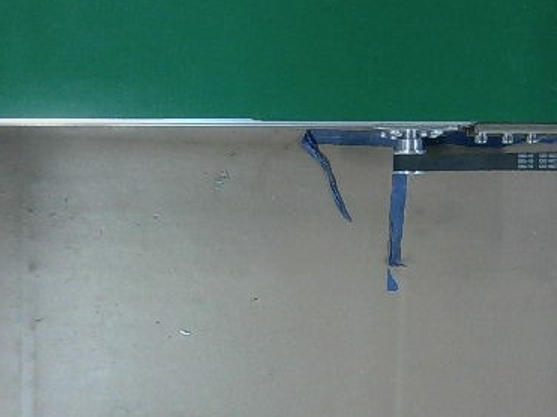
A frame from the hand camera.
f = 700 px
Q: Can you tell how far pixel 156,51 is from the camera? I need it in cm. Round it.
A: It's 40 centimetres away.
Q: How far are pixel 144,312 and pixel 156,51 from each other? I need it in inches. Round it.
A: It comes to 7 inches.
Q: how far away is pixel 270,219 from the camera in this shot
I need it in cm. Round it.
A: About 47 centimetres.
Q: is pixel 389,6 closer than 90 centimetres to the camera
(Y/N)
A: Y.
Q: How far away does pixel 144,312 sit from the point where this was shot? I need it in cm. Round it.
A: About 48 centimetres from the camera.
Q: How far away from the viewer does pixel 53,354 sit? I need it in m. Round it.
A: It's about 0.48 metres away.
